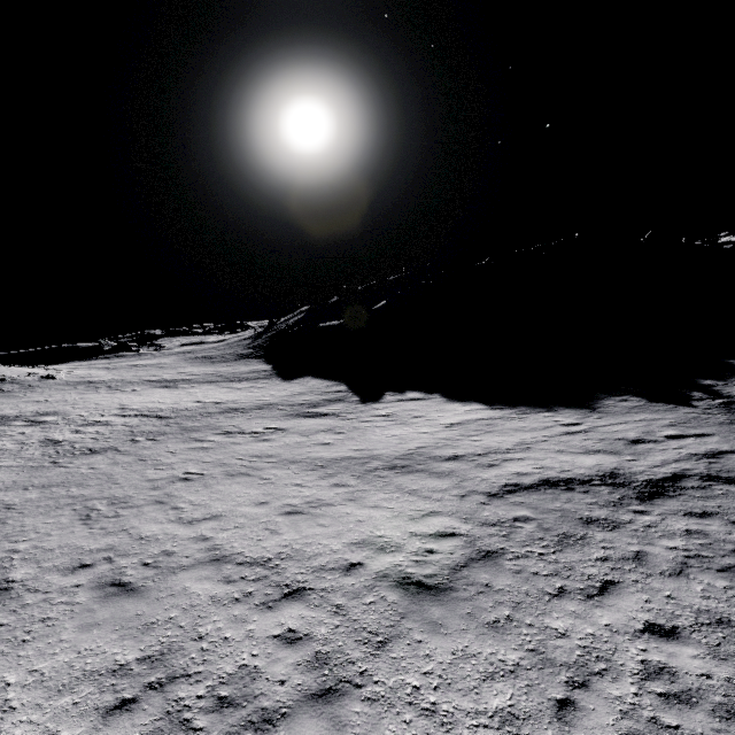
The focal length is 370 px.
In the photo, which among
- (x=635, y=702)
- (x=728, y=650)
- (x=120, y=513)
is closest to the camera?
(x=635, y=702)

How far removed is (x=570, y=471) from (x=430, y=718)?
8645 mm

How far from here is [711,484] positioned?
9672mm

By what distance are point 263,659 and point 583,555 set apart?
21.3ft

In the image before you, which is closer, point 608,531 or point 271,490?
point 608,531

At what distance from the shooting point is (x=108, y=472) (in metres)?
13.5

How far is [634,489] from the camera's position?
32.4 feet

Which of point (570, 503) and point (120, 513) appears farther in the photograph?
point (120, 513)

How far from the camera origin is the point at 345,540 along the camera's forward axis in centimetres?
873

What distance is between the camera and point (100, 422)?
69.8 ft

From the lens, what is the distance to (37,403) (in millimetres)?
27016

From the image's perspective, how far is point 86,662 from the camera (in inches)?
223

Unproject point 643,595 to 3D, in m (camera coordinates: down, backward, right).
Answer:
(4.05, -6.53, 4.91)

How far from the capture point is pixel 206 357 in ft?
192

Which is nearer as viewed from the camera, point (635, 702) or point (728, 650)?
point (635, 702)

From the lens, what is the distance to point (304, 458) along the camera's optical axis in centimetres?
1441

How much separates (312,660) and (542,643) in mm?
3551

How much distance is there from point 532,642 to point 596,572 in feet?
7.93

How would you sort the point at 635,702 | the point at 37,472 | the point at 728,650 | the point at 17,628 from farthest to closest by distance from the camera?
the point at 37,472
the point at 17,628
the point at 728,650
the point at 635,702

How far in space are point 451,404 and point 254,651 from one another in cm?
1632

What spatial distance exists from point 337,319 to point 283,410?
126 feet

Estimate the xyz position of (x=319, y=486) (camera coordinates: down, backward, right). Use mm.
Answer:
(3818, -11805, -1531)

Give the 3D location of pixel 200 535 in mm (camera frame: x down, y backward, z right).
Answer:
(4174, -9117, -4145)
